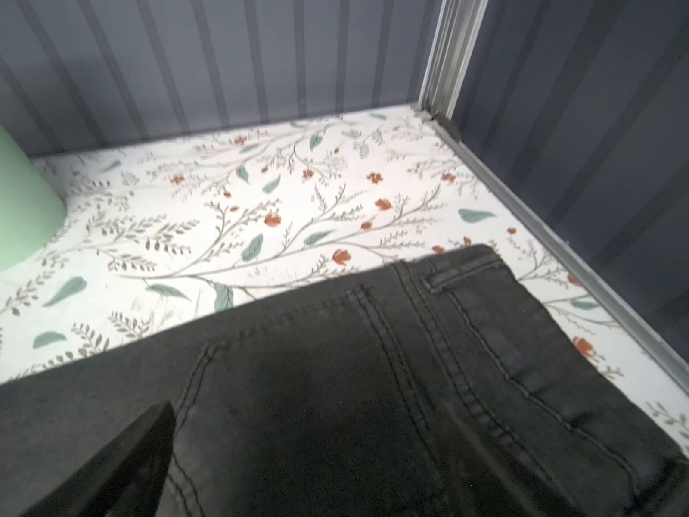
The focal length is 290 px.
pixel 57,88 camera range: 30.6 centimeters
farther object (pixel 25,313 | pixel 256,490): Pixel 25,313
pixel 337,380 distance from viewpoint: 18.2 centimeters
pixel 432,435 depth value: 16.9 centimeters
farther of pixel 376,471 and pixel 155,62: Pixel 155,62
